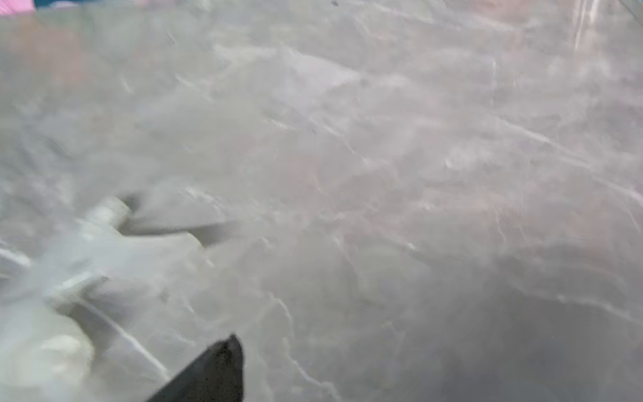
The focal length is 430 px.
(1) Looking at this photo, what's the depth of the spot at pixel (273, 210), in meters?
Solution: 0.258 m
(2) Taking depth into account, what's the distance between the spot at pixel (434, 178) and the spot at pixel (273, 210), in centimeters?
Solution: 9.1 cm
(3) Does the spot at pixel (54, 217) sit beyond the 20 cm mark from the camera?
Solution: yes
